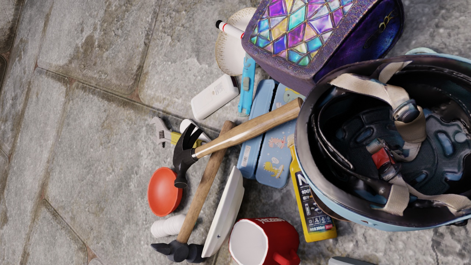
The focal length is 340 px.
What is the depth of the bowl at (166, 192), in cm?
84.8
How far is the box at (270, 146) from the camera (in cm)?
66.9
